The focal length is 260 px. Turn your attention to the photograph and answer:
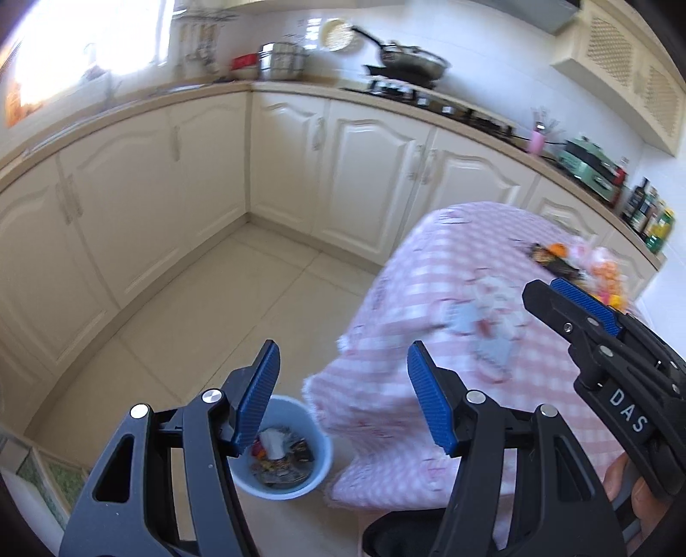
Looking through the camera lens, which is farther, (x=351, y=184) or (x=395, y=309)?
(x=351, y=184)

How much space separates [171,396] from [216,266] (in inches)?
25.61

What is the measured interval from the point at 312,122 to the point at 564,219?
3.453 feet

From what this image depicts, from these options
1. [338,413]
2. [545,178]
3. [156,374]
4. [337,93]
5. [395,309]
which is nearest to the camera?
[395,309]

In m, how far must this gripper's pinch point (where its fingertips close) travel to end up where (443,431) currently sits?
0.070

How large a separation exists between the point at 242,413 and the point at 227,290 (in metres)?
1.104

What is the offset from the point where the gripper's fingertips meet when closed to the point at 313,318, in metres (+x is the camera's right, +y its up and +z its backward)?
(-0.117, -0.126, -0.924)

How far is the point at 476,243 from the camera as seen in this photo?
0.292m

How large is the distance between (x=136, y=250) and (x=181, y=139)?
0.449 meters

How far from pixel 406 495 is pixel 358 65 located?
1.709m

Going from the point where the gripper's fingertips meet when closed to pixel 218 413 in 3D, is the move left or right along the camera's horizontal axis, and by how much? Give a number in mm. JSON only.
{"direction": "left", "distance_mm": 39}

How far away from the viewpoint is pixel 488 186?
0.799 m

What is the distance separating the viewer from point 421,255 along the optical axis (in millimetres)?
277

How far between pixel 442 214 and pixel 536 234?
0.643ft

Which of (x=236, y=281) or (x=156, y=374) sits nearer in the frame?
(x=156, y=374)

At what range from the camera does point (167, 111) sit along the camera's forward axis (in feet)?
2.041

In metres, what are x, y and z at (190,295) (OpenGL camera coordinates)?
(-0.659, -0.073, -1.009)

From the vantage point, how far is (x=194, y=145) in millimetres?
822

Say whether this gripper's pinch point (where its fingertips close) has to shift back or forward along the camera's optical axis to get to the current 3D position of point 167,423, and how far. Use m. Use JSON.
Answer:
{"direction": "back", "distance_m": 0.069}

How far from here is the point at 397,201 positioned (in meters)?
1.003

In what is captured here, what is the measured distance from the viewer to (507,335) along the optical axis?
191mm

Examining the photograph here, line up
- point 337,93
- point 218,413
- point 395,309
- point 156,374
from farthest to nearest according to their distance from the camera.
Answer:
1. point 337,93
2. point 156,374
3. point 395,309
4. point 218,413

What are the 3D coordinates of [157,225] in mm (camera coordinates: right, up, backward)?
(-721, 207, -837)

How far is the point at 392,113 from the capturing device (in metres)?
0.790

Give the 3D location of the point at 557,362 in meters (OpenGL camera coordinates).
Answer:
(0.197, -0.077, -0.174)

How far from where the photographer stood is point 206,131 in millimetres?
841

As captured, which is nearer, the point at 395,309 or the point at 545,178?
the point at 395,309
